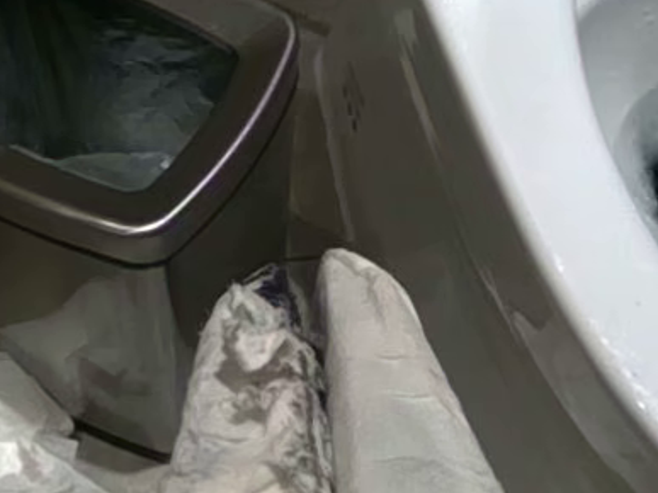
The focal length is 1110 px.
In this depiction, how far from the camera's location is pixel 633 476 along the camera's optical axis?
1.291ft

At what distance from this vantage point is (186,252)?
1.891 feet

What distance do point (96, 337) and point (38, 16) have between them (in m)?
0.202

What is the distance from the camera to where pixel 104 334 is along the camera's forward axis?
642 mm

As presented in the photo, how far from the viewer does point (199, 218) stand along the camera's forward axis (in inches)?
22.33

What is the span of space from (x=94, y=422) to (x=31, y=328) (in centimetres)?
11.4

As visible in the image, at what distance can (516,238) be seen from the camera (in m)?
0.420

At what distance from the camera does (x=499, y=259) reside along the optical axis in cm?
43.1

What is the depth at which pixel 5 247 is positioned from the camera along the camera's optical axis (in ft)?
1.965

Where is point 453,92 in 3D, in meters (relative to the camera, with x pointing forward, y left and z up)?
(0.456, -0.048, 0.060)

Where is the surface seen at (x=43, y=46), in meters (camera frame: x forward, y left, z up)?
(0.701, 0.181, 0.126)

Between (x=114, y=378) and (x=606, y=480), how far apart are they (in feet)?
1.206

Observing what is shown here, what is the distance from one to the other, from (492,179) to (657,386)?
100mm

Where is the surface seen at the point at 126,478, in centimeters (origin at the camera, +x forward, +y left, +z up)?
(75.3, 14.0, -16.1)

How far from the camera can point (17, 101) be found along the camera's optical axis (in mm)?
720

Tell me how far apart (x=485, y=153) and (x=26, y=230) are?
10.14 inches

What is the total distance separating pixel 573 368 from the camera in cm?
39.7
